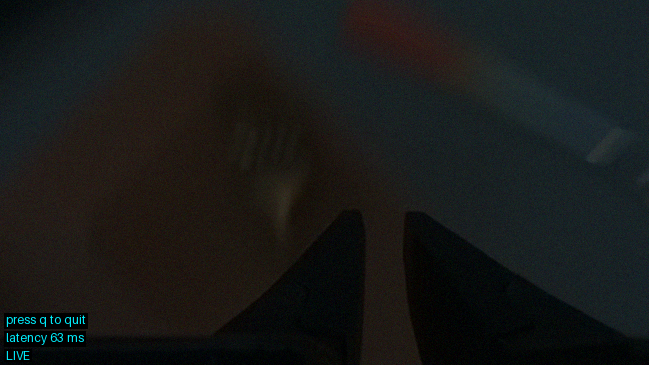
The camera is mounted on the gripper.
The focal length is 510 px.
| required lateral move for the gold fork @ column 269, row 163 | Left. |
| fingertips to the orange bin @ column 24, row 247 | 154 mm. |
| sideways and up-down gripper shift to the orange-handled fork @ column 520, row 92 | Right by 60 mm, then up by 7 mm. |
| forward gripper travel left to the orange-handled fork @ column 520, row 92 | 94 mm. |
